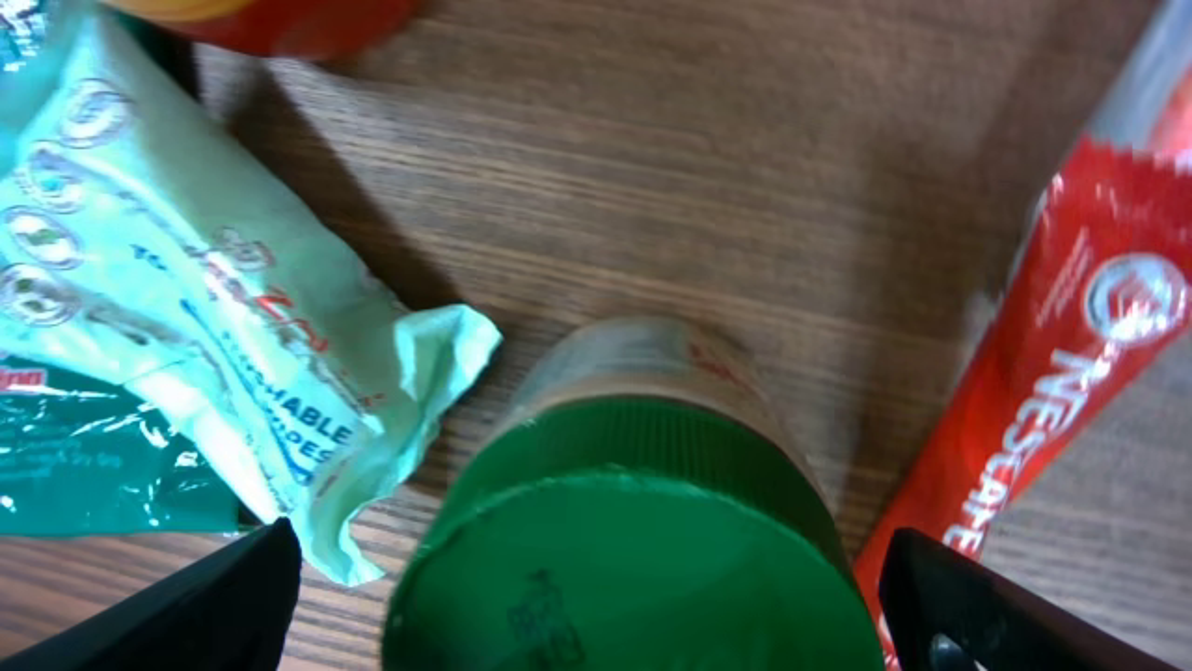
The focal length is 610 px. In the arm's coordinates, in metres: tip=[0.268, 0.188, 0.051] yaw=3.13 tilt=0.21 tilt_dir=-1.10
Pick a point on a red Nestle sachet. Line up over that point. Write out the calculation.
Red Nestle sachet: pixel (1053, 375)
Where the gripper would land: (588, 555)
Error right in the picture ≈ 0.082 m
Error up in the picture ≈ 0.024 m
Picture right, in the arm's axes = (cos(yaw), sin(yaw)) = (cos(3.13), sin(3.13)) = (-1.000, 0.012)
Picture up, in the arm's axes = (-sin(yaw), cos(yaw)) = (-0.012, -1.000)
Move = error right · picture right + error up · picture up = 0.082 · (-1.000, 0.012) + 0.024 · (-0.012, -1.000) = (-0.082, -0.023) m
New position = tip + move = (0.268, 0.188) + (-0.082, -0.023) = (0.186, 0.165) m
Length of the move = √((-0.082)² + (-0.023)²) = 0.085 m
Lined up before moving (within 0.02 m)? 0.085 ≥ 0.02, so no
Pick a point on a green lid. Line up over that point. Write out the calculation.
Green lid: pixel (634, 561)
Where the gripper would land: (588, 555)
Error right in the picture ≈ 0.008 m
Error up in the picture ≈ 0.016 m
Picture right, in the arm's axes = (cos(yaw), sin(yaw)) = (cos(3.13), sin(3.13)) = (-1.000, 0.012)
Picture up, in the arm's axes = (-sin(yaw), cos(yaw)) = (-0.012, -1.000)
Move = error right · picture right + error up · picture up = 0.008 · (-1.000, 0.012) + 0.016 · (-0.012, -1.000) = (-0.008, -0.016) m
New position = tip + move = (0.268, 0.188) + (-0.008, -0.016) = (0.260, 0.172) m
Length of the move = √((-0.008)² + (-0.016)²) = 0.018 m
Lined up before moving (within 0.02 m)? 0.018 < 0.02, so yes
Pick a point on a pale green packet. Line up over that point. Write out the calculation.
Pale green packet: pixel (207, 317)
Where the gripper would land: (588, 555)
Error right in the picture ≈ -0.080 m
Error up in the picture ≈ 0.031 m
Picture right, in the arm's axes = (cos(yaw), sin(yaw)) = (cos(3.13), sin(3.13)) = (-1.000, 0.012)
Picture up, in the arm's axes = (-sin(yaw), cos(yaw)) = (-0.012, -1.000)
Move = error right · picture right + error up · picture up = -0.080 · (-1.000, 0.012) + 0.031 · (-0.012, -1.000) = (0.080, -0.032) m
New position = tip + move = (0.268, 0.188) + (0.080, -0.032) = (0.348, 0.156) m
Length of the move = √(0.080² + (-0.032)²) = 0.086 m
Lined up before moving (within 0.02 m)? 0.086 ≥ 0.02, so no
